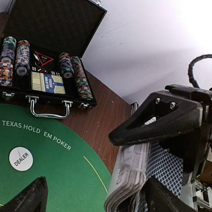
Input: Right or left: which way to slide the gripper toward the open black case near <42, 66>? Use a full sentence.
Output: Horizontally, the open black case near <42, 66> is offset from the gripper to the left.
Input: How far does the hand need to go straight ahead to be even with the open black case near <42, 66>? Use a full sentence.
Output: In the pointing direction, the distance still to close between the jaws and the open black case near <42, 66> is 0.339m.
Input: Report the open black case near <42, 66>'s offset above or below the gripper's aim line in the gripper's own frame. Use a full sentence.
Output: Looking through the wrist camera, the vertical separation between the gripper's forward line and the open black case near <42, 66> is 0.036m up.
